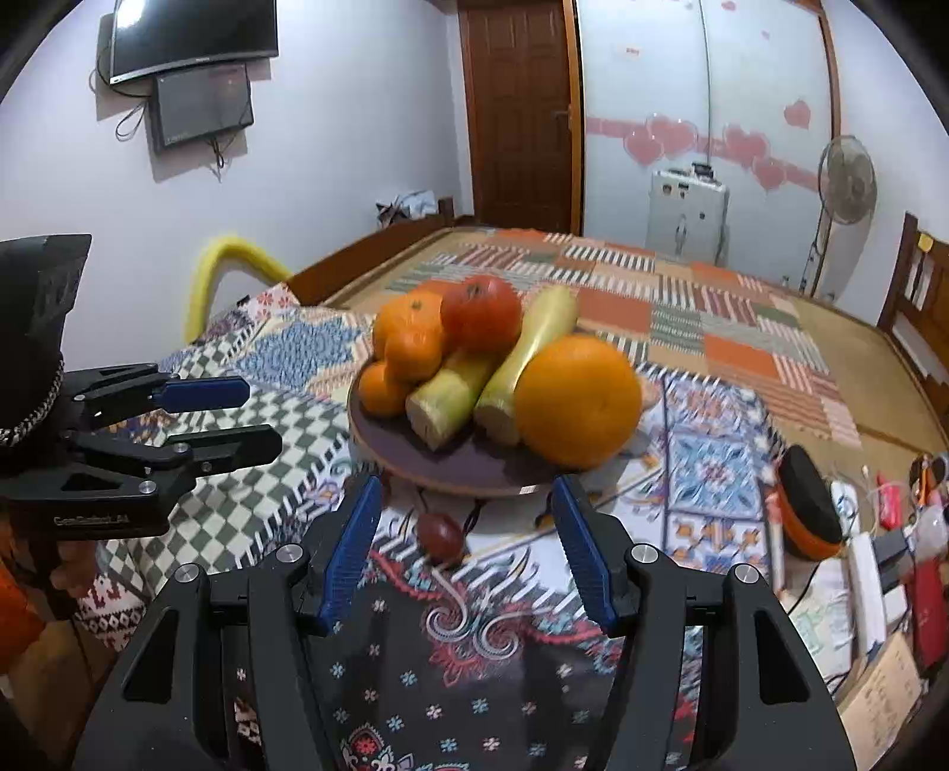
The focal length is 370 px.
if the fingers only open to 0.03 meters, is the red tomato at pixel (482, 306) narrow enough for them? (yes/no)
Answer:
no
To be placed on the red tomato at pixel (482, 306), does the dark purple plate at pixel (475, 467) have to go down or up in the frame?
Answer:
up
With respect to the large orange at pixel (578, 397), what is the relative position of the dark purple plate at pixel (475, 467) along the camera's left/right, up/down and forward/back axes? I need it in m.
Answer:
left 0.042 meters, down 0.038 meters, forward 0.045 meters
